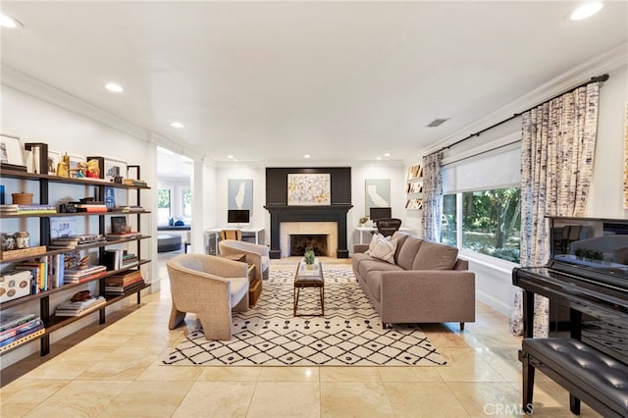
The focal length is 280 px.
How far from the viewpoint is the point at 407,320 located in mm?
2994

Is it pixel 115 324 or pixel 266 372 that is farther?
pixel 115 324

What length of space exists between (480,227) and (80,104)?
5.59 metres

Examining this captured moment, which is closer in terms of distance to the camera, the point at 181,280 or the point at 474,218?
the point at 181,280

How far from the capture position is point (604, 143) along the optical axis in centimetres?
232

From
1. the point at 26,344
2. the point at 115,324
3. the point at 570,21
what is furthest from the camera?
the point at 115,324

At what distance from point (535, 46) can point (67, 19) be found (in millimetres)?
3269

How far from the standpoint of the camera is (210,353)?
8.55 ft

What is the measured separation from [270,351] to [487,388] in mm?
1799

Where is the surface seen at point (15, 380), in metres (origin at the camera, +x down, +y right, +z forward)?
(1.37, -2.39, 2.23)

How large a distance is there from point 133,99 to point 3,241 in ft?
5.85

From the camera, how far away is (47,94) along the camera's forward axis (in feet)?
9.14

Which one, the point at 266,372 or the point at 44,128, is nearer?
the point at 266,372

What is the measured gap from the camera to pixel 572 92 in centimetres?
254

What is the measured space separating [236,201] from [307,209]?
1936 millimetres

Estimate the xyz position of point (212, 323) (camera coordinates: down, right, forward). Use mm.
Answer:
(1158, -1029, 2830)

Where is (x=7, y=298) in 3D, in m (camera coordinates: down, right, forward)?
(0.72, -2.46, 2.24)

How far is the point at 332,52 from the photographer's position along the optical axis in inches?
85.4

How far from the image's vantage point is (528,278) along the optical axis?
221cm

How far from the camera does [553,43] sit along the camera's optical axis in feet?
6.84

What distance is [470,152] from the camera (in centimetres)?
435

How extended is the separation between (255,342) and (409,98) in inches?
122

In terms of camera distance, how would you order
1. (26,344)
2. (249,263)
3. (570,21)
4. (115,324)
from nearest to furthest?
(570,21), (26,344), (115,324), (249,263)
